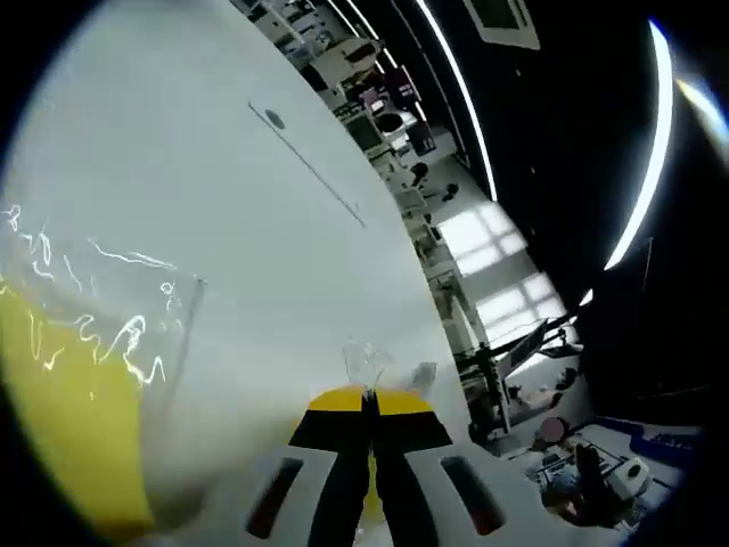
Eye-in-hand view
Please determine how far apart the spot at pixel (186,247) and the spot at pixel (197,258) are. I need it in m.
0.009 m
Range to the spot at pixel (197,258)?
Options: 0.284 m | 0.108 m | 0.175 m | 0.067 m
0.108 m
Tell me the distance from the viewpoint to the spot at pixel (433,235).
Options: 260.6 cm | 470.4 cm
470.4 cm
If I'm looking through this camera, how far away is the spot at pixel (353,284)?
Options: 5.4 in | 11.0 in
11.0 in
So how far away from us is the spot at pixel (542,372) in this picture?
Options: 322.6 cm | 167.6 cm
322.6 cm
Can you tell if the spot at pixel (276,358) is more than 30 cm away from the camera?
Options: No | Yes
No
